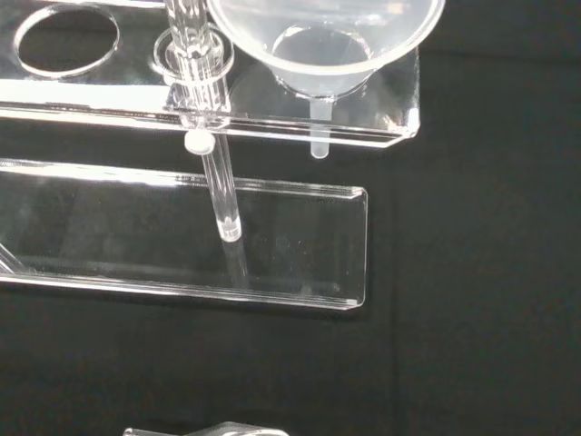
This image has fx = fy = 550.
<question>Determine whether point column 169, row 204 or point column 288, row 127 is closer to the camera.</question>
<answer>Point column 288, row 127 is in front.</answer>
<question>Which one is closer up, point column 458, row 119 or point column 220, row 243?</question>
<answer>Point column 220, row 243 is nearer the lens.</answer>
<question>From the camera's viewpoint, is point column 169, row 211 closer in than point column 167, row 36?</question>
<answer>no</answer>
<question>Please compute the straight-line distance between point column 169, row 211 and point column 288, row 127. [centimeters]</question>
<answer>Estimated: 21.1 centimeters.</answer>
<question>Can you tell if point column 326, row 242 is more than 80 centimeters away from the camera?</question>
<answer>no</answer>
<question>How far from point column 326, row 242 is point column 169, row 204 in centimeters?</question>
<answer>About 12.1 centimeters.</answer>
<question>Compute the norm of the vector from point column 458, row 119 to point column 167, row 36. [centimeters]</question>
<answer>Best guess: 29.1 centimeters.</answer>
